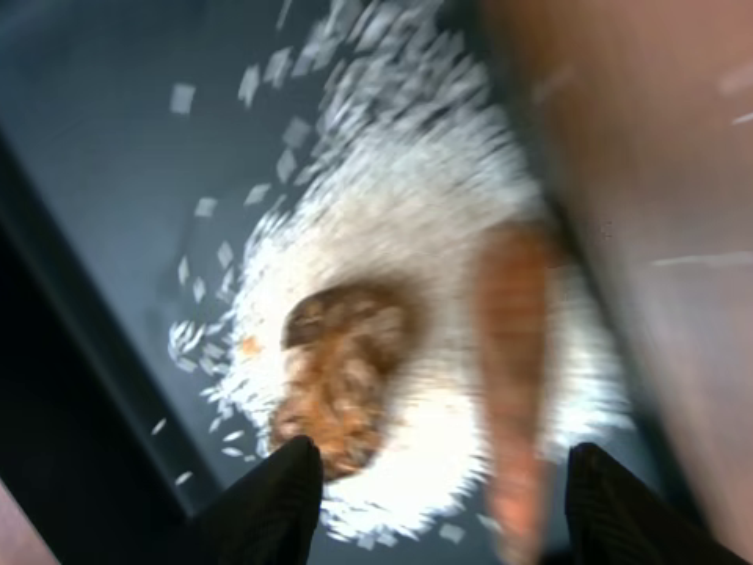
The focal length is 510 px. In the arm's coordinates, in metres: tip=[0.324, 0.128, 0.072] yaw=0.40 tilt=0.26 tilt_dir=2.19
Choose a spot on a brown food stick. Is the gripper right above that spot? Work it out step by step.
Brown food stick: pixel (515, 259)
Spot straight below the gripper: (456, 340)
Error right in the picture ≈ 0.016 m
Error up in the picture ≈ 0.031 m
Picture right, in the arm's axes = (cos(yaw), sin(yaw)) = (cos(0.40), sin(0.40)) = (0.921, 0.389)
Picture up, in the arm's axes = (-sin(yaw), cos(yaw)) = (-0.389, 0.921)
Move = error right * picture right + error up * picture up = 0.016 * (0.921, 0.389) + 0.031 * (-0.389, 0.921) = (0.003, 0.035) m
New position = tip + move = (0.324, 0.128) + (0.003, 0.035) = (0.327, 0.163) m
Distance to move = sqrt(0.003^2 + 0.035^2) = 0.035 m
Lined up (within 0.02 m)? 0.035 >= 0.02, so no
